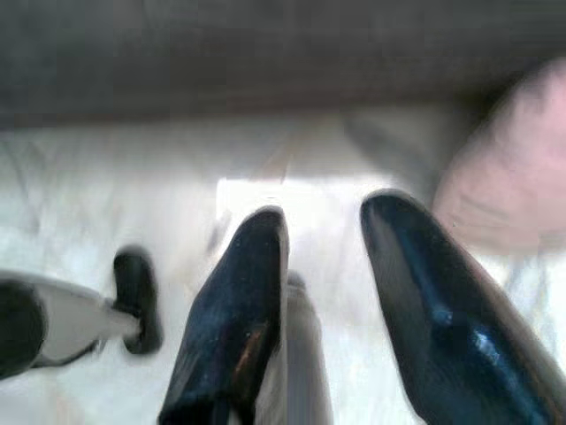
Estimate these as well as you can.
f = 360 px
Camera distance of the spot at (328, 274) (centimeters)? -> 63.2 centimetres from the camera.
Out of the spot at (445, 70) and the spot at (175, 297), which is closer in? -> Should be the spot at (445, 70).
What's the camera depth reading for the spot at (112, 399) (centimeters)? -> 64.3 centimetres or so.
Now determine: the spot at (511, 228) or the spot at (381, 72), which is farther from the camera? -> That's the spot at (511, 228).
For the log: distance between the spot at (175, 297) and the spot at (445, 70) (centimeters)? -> Somewhere around 55.7 centimetres.
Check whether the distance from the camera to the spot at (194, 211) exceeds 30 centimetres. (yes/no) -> Yes.
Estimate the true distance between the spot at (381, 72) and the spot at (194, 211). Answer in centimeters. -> Looks like 44.5 centimetres.
